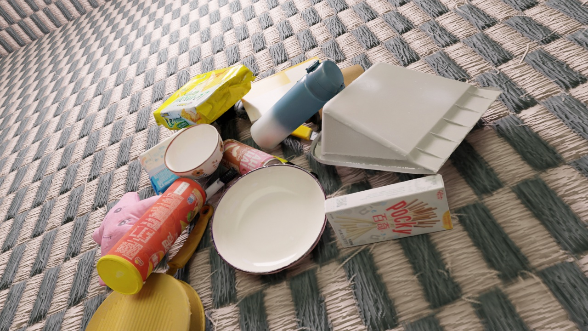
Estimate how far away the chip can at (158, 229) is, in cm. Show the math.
Opposite edges: (202, 188), (108, 286)
True size across the view ≈ 21.9 cm
Apparent size = √((202 - 108)² + (286 - 188)²) = 136 px
Focal length ≈ 420 px
Distance = focal length · true size / apparent size = 420 · 21.9 / 136 = 67.6 cm
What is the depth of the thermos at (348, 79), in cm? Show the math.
Opposite edges: (357, 64), (308, 122)
True size across the view ≈ 15.1 cm
Apparent size = √((357 - 308)² + (122 - 64)²) = 76 px
Distance = focal length · true size / apparent size = 420 · 15.1 / 76 = 83.4 cm
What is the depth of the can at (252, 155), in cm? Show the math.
Opposite edges: (225, 140), (281, 163)
True size across the view ≈ 11.6 cm
Apparent size = √((281 - 225)² + (163 - 140)²) = 61 px
Distance = focal length · true size / apparent size = 420 · 11.6 / 61 = 79.9 cm
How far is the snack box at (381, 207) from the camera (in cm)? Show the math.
Opposite edges: (329, 223), (447, 199)
True size across the view ≈ 16.3 cm
Apparent size = √((447 - 329)² + (223 - 199)²) = 120 px
Distance = focal length · true size / apparent size = 420 · 16.3 / 120 = 57.0 cm
